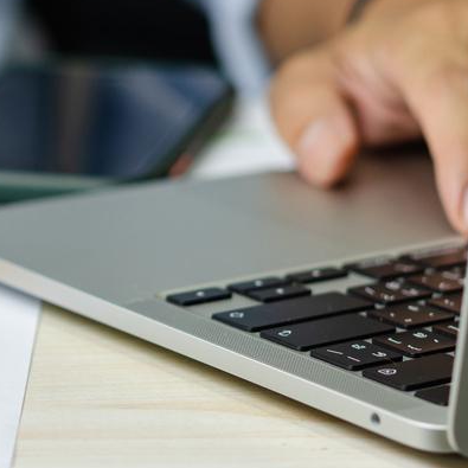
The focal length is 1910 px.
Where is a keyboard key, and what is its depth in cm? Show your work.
Pixel: (290, 312)
Edges: (213, 319), (367, 301)
Apparent span = √((367 - 213)² + (319 - 301)²) = 155 px
Real span ≈ 4.0 cm
Depth = focal length × real span / apparent span = 1910 × 4.0 / 155 = 49.3 cm
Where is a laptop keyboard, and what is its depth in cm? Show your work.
Pixel: (358, 315)
Edges: (166, 299), (457, 325)
Apparent span = √((457 - 166)² + (325 - 299)²) = 292 px
Real span ≈ 7.5 cm
Depth = focal length × real span / apparent span = 1910 × 7.5 / 292 = 49.1 cm
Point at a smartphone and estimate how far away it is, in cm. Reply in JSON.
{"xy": [65, 130], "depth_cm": 72.6}
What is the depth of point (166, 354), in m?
0.502
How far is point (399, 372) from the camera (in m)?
0.456
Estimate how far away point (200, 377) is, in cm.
48.9
